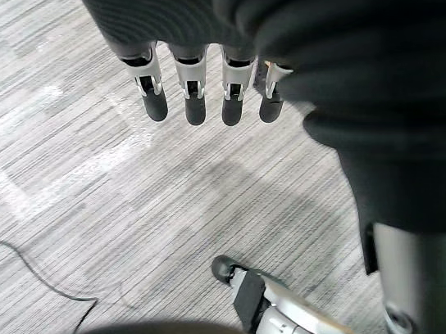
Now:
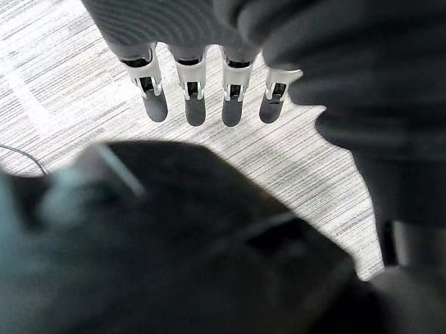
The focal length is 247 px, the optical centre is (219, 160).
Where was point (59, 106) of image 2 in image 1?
[38, 187]
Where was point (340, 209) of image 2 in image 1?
[347, 249]
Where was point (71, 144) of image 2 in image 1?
[52, 225]
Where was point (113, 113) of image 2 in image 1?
[95, 185]
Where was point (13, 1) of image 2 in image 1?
out of view
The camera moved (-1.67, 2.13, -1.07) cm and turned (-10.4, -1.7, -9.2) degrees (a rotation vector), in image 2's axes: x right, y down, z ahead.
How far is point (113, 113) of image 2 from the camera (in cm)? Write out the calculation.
Same point in image 1: (95, 185)
Lens distortion: small
Corrected for the turn = (95, 185) rotated by (10.4, 1.7, 9.2) degrees = (105, 121)
Shift in x = 105 - 113 = -8 px, too small to triangulate
Depth by eye ≈ 60.4 cm
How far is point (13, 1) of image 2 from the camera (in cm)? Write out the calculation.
Same point in image 1: out of view, so can't triangulate
Depth by eye ≈ 64.7 cm
